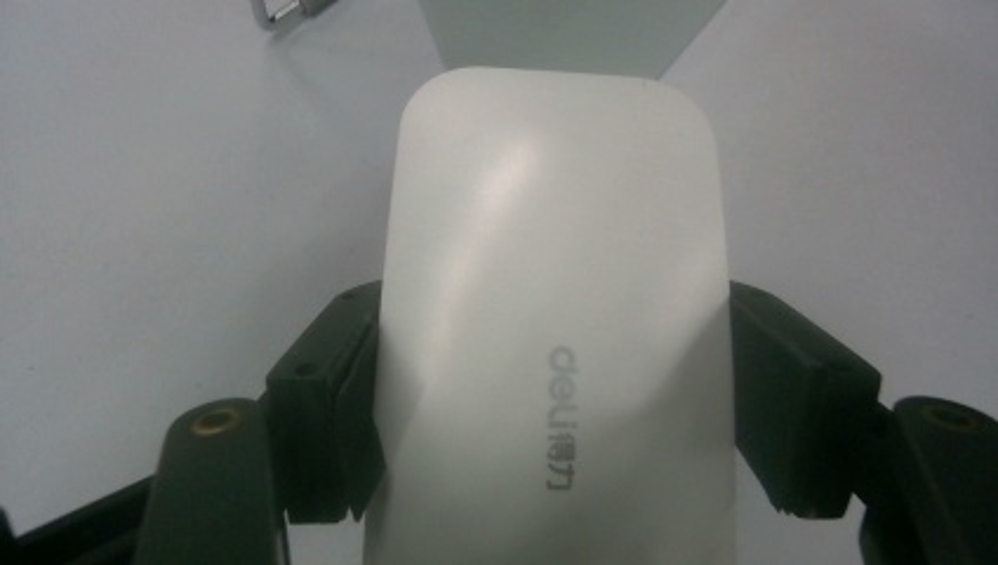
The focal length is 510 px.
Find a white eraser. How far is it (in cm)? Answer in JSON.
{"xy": [556, 410], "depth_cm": 8.1}
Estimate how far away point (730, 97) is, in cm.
20.9
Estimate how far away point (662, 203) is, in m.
0.091
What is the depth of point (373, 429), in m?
0.081
